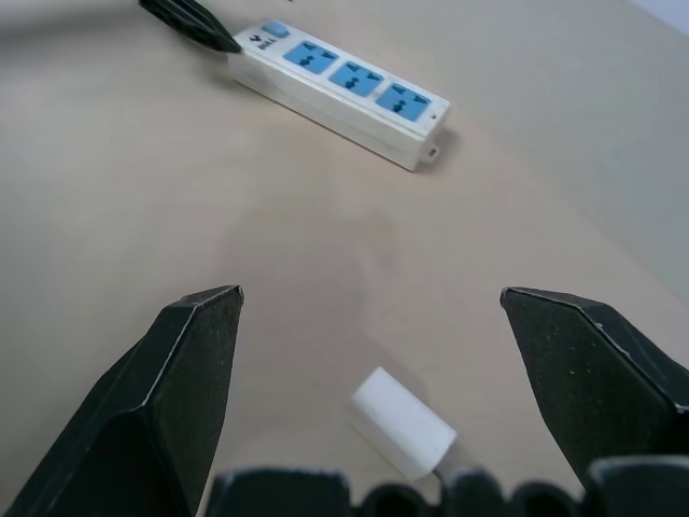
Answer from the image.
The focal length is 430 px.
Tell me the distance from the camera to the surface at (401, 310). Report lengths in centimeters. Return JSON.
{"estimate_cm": 25.4}
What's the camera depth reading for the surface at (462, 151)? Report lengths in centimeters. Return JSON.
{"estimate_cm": 34.9}
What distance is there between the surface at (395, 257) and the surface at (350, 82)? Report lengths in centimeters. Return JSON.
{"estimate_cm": 14.4}
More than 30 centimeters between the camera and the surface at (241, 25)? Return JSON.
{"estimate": true}
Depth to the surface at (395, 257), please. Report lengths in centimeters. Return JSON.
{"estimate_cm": 27.6}
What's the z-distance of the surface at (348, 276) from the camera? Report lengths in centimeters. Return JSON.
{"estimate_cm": 26.2}
